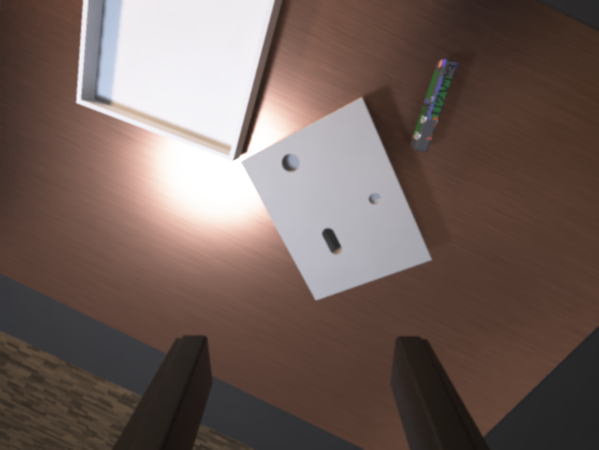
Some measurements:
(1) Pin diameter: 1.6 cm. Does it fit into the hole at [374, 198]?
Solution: No.
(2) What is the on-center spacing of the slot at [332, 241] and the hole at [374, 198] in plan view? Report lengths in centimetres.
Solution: 4.7 cm.
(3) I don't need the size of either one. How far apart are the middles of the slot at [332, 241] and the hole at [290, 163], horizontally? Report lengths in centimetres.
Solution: 6.9 cm.
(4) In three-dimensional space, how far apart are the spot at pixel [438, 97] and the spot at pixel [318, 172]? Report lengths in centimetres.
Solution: 9.4 cm.
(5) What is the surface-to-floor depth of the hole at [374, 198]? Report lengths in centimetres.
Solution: 0.3 cm.
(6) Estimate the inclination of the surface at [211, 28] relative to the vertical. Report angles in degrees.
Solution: 90 degrees.
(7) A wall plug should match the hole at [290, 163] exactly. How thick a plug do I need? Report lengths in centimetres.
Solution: 1.4 cm.
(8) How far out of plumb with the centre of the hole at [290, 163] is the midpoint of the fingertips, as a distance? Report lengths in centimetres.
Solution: 5.0 cm.
